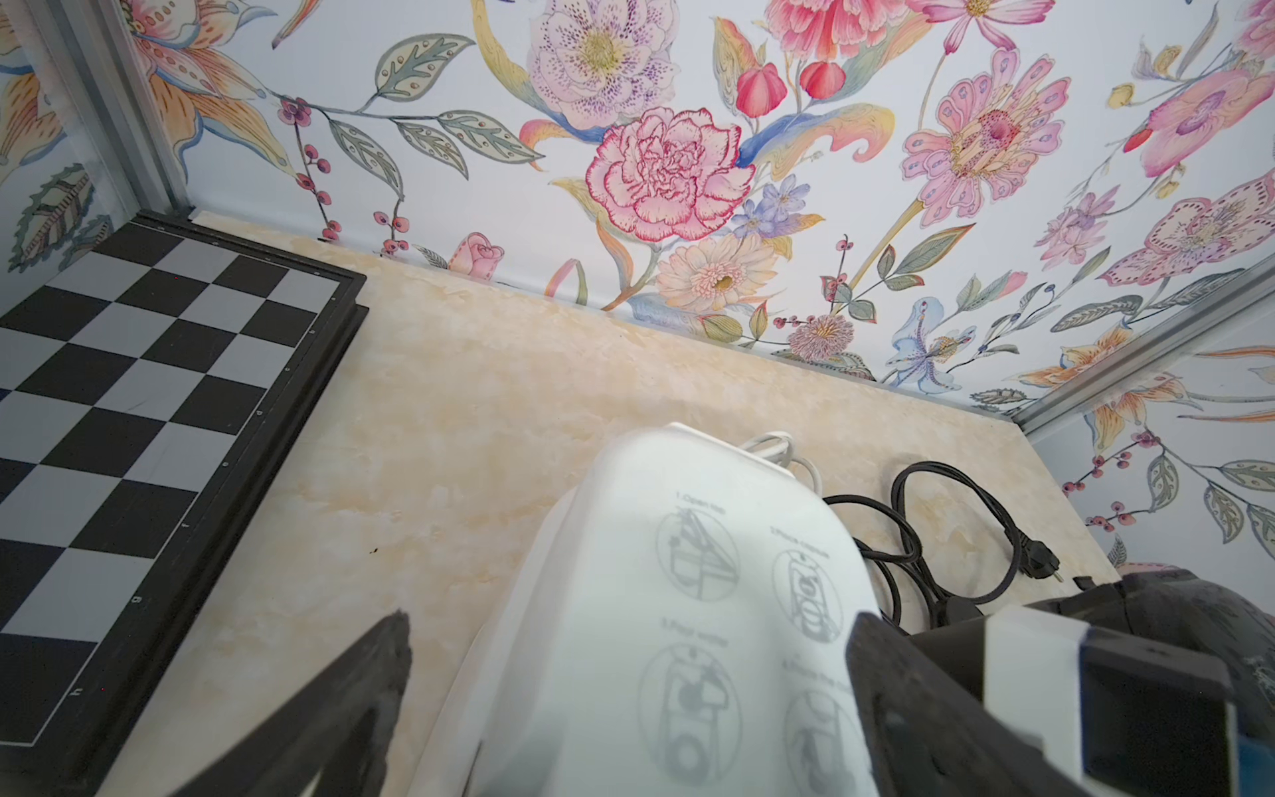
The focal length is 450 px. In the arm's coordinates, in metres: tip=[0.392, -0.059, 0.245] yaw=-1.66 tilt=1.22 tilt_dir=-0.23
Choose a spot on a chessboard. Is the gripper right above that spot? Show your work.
Chessboard: pixel (137, 415)
Spot straight below the gripper: (614, 654)
Error right in the image: about -0.232 m
Error up in the image: about 0.136 m
Image right, in the arm's axes = (cos(yaw), sin(yaw)) = (cos(-1.66), sin(-1.66)) = (-0.089, -0.996)
Image up, in the arm's axes = (-sin(yaw), cos(yaw)) = (0.996, -0.089)
Move = error right * image right + error up * image up = -0.232 * (-0.089, -0.996) + 0.136 * (0.996, -0.089) = (0.156, 0.219) m
Goal = tip + move = (0.392, -0.059) + (0.156, 0.219) = (0.548, 0.160) m
Distance to move = sqrt(0.156^2 + 0.219^2) = 0.269 m
Lined up (within 0.02 m)? 0.269 >= 0.02, so no
